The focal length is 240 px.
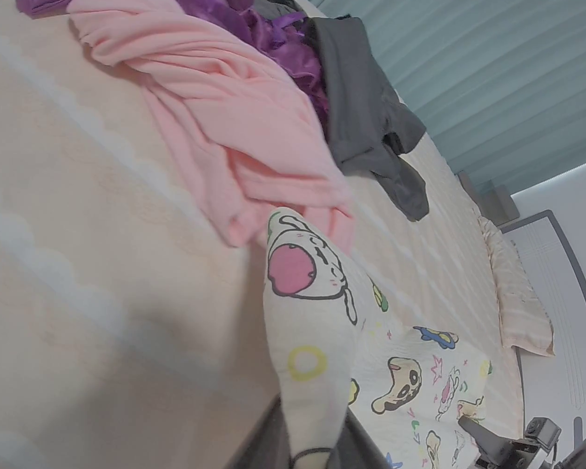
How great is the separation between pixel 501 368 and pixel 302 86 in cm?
89.2

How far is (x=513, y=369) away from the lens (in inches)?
26.31

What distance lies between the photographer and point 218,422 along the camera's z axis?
97mm

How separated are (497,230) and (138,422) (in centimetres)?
141.2

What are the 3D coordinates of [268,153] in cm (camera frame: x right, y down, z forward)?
(-1.5, -4.9, 14.4)

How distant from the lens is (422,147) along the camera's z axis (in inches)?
29.50

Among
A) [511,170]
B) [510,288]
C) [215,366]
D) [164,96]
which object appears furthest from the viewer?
[511,170]

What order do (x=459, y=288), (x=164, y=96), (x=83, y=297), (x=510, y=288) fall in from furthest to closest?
(x=510, y=288), (x=459, y=288), (x=164, y=96), (x=83, y=297)

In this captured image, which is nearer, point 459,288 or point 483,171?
point 459,288

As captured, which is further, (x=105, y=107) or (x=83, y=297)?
(x=105, y=107)

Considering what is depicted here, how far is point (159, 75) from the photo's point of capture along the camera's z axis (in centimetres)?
14.0

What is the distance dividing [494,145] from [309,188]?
1.765 m

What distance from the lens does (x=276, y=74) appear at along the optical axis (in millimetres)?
157

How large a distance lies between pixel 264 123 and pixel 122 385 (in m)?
0.157

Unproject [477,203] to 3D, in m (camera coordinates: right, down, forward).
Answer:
(1.320, -0.262, 1.469)

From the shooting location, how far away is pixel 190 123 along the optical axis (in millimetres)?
148

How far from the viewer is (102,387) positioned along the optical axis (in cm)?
7.6

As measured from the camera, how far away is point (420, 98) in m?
1.213

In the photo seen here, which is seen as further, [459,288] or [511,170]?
[511,170]

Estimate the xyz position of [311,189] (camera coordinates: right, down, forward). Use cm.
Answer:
(1.1, -2.8, 15.1)

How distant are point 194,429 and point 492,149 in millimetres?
1894

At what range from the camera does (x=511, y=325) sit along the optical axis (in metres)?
0.643

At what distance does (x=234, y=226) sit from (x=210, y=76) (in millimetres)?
99
